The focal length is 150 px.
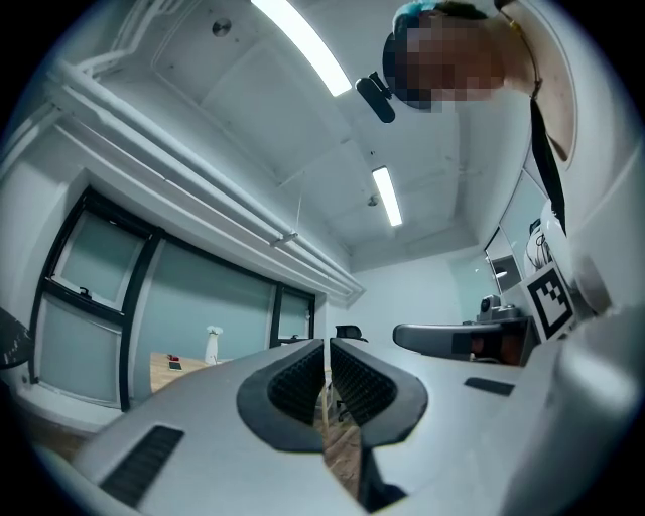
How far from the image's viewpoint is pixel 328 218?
3.028 meters

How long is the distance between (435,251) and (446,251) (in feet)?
0.763

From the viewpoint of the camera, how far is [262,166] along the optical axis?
1.832 metres

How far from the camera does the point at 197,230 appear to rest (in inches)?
43.91

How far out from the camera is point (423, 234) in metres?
3.057

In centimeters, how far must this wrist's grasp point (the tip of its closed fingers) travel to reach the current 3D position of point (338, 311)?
305.9

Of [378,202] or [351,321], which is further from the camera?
[351,321]

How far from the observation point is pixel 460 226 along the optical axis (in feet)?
8.736

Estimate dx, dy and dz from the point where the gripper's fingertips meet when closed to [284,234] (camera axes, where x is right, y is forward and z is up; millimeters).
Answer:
(-395, 1362, 297)

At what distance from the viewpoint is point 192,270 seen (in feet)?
4.153

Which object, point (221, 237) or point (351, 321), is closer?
point (221, 237)

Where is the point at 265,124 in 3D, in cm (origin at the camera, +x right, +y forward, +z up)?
(-71.7, 144.6, 166.5)

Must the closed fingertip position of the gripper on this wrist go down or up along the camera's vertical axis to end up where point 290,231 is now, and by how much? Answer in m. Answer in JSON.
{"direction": "up", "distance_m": 0.324}

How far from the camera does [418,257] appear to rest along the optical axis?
9.685ft

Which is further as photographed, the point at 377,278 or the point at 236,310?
the point at 377,278

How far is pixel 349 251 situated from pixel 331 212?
4.576 ft

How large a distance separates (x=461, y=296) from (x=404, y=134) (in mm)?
2833

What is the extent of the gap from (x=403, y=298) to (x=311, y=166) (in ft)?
9.480

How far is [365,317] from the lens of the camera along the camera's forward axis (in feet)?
9.892

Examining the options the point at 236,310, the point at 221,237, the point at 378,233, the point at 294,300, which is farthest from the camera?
the point at 378,233

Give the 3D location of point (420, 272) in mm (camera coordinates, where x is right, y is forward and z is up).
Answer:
(1989, 2800, -284)

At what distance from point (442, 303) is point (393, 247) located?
5.329 ft

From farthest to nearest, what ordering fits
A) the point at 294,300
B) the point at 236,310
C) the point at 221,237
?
the point at 294,300 → the point at 236,310 → the point at 221,237

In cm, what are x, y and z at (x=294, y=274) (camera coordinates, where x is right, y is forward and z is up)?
(-41.3, 214.7, -22.8)

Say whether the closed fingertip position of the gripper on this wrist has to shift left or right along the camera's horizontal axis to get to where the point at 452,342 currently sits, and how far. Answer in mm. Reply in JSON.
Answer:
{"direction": "right", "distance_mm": 103}

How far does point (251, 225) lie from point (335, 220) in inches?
80.02

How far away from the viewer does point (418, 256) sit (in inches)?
116.43
